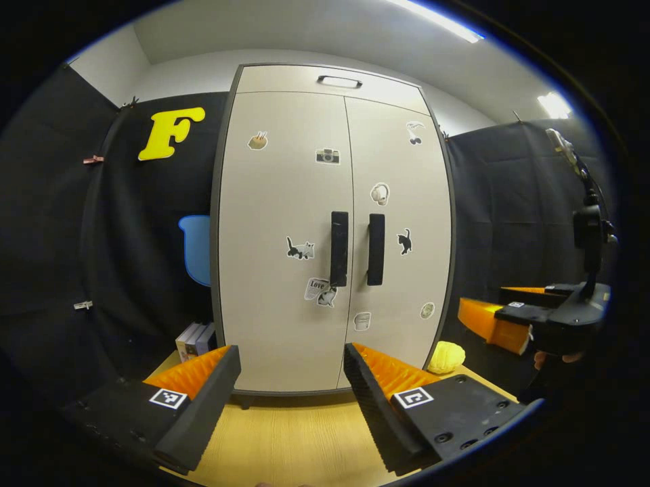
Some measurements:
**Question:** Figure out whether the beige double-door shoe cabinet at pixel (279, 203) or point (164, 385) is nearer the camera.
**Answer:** point (164, 385)

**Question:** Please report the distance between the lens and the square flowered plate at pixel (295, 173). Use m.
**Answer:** not in view

